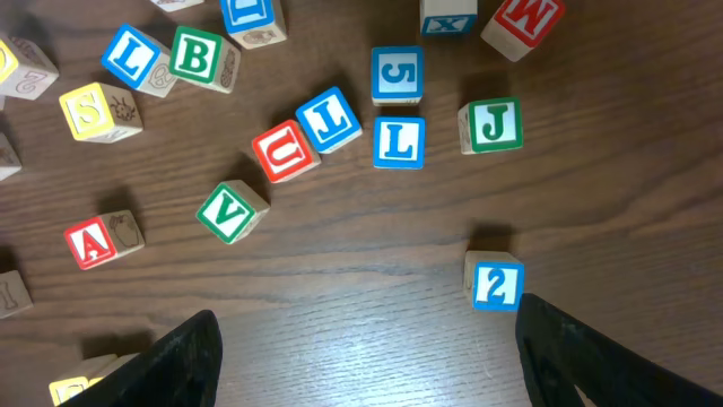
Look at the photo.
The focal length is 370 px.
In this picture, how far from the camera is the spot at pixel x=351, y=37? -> 24.4 centimetres
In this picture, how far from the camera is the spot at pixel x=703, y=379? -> 24.8 centimetres
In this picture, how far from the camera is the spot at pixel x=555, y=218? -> 24.5 centimetres
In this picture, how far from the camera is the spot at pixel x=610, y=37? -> 23.2 centimetres
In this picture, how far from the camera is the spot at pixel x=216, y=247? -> 26.5 centimetres
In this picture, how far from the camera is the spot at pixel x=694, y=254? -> 24.0 centimetres
